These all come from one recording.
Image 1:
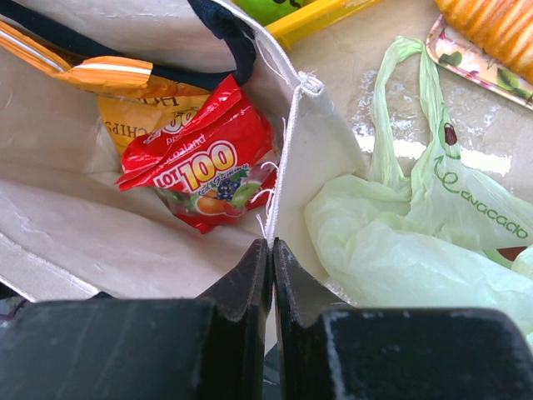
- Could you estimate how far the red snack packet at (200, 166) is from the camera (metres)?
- 0.269 m
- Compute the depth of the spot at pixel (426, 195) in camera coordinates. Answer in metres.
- 0.337 m
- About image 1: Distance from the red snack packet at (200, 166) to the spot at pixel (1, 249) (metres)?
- 0.146 m
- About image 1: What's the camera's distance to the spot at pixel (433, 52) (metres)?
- 0.330 m
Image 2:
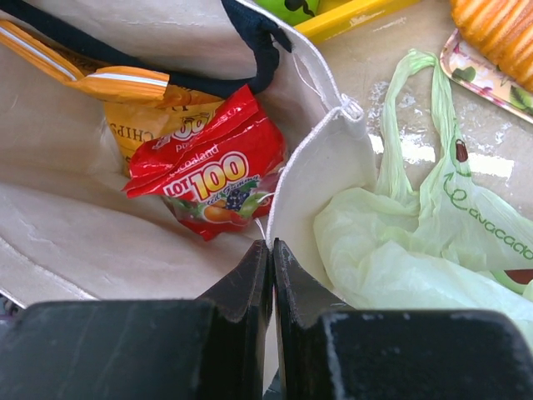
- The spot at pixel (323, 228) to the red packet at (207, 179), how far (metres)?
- 0.110 m
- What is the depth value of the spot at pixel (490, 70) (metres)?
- 0.318 m
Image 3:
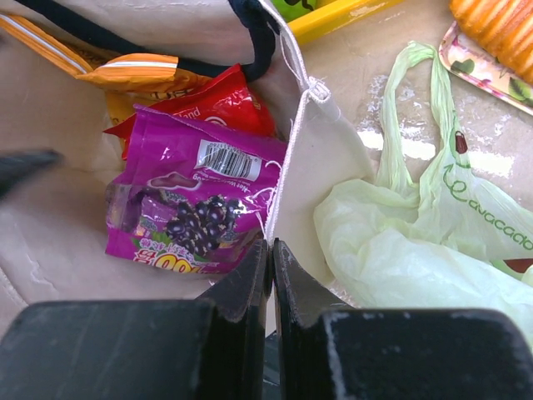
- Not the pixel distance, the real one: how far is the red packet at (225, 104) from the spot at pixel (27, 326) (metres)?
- 0.246 m
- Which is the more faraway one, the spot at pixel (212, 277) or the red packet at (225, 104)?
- the spot at pixel (212, 277)
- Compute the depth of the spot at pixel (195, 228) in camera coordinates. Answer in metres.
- 0.268 m
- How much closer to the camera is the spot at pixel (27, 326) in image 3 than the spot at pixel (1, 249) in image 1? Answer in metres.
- 0.183 m
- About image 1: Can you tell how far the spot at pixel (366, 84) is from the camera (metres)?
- 0.359 m
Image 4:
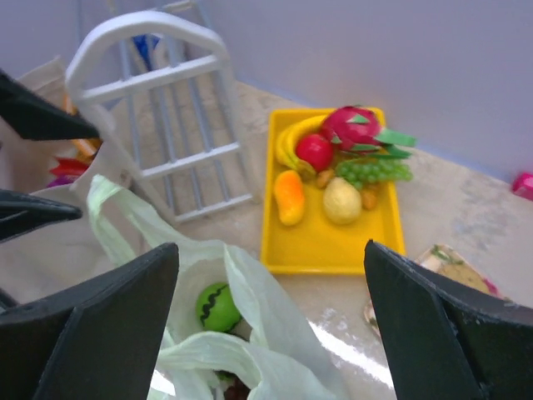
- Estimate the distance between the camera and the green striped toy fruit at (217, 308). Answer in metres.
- 0.488 m
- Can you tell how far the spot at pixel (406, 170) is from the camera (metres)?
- 0.596 m
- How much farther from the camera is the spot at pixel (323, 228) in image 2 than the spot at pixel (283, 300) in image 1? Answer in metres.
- 0.214 m
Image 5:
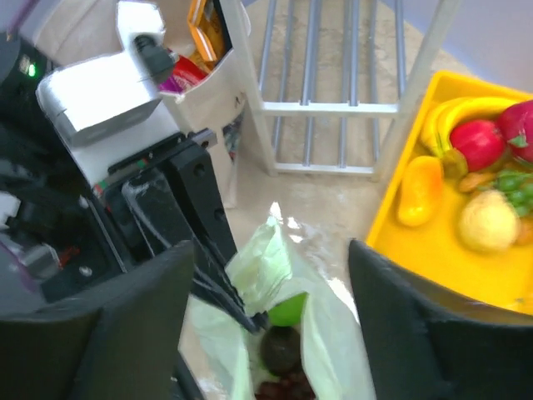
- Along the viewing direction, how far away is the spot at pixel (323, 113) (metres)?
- 0.389 m
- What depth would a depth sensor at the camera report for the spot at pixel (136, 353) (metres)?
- 0.085 m
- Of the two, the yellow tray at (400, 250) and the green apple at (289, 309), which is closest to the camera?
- the green apple
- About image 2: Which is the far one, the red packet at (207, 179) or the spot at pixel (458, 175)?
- the spot at pixel (458, 175)
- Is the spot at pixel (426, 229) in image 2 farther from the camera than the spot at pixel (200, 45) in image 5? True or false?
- false
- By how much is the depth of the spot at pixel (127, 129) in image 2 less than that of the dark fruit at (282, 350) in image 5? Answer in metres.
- 0.062 m
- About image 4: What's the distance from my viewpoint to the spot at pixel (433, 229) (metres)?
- 0.637 m
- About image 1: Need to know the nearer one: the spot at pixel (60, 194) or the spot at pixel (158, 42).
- the spot at pixel (158, 42)
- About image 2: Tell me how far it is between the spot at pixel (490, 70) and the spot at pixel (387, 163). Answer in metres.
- 0.130 m
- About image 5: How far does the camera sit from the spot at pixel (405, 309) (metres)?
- 0.084 m
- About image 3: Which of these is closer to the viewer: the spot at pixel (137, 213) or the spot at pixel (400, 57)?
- the spot at pixel (137, 213)
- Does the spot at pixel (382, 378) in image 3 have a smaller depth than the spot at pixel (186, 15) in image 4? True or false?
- true
